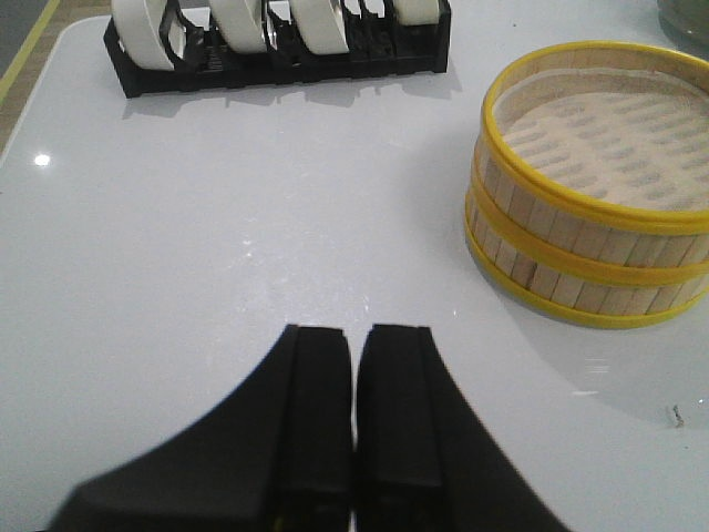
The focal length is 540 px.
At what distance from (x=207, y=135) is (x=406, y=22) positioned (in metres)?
0.275

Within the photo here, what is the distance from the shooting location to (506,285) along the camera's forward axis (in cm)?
45.6

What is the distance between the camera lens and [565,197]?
36.2 centimetres

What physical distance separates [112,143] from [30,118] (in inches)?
4.99

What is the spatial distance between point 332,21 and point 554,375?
0.452 m

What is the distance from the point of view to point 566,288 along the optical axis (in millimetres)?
417

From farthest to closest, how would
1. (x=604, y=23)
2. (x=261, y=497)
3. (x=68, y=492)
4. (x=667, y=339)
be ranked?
(x=604, y=23) > (x=667, y=339) > (x=68, y=492) > (x=261, y=497)

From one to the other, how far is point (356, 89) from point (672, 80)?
1.119 ft

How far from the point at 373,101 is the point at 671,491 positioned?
1.584 ft

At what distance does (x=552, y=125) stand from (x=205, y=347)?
34.3cm

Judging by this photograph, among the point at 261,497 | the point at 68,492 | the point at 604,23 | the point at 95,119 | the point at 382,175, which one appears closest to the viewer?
the point at 261,497

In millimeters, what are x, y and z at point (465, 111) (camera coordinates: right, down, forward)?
(129, -151, 635)

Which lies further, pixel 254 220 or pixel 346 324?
pixel 254 220

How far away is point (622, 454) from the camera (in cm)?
37.0

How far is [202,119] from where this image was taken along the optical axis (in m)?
0.643

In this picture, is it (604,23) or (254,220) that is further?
(604,23)

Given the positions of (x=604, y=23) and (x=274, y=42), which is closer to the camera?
(x=274, y=42)

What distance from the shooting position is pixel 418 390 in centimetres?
9.3

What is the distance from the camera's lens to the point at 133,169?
59.0 centimetres

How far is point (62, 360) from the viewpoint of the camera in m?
0.437

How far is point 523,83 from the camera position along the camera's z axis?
0.463 metres

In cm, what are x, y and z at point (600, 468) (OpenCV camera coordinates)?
(16.4, 15.1, 36.5)

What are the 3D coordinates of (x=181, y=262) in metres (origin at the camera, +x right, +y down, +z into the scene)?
(-0.160, 0.019, 0.499)
